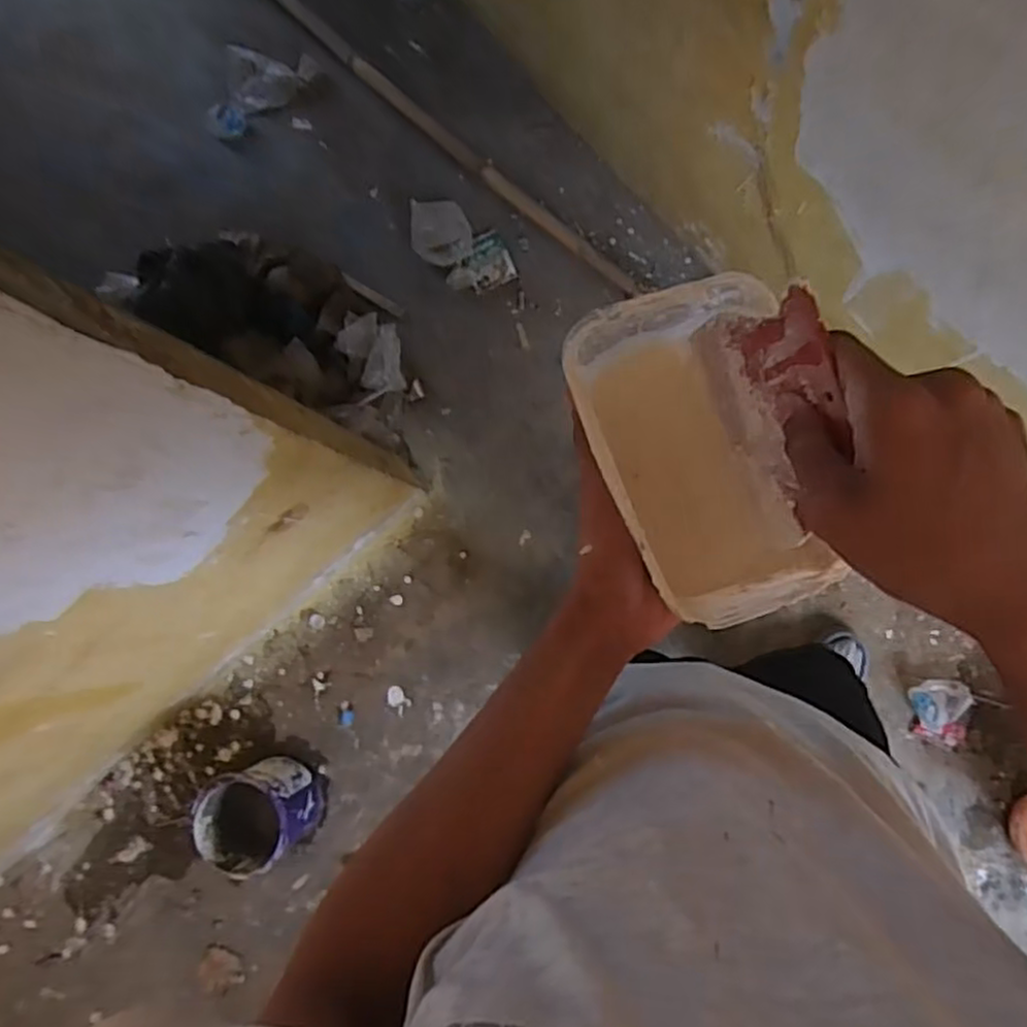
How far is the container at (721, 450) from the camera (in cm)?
39.5
